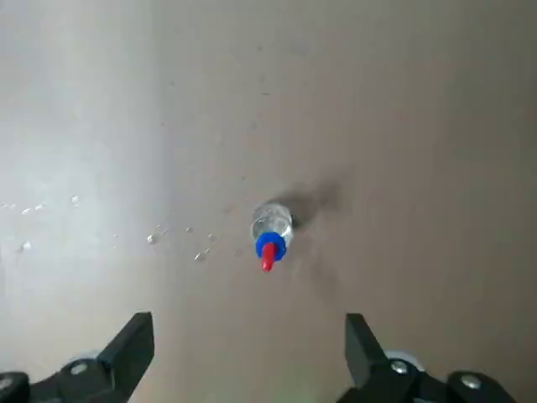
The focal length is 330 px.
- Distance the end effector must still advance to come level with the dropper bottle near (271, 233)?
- 21.5 cm.
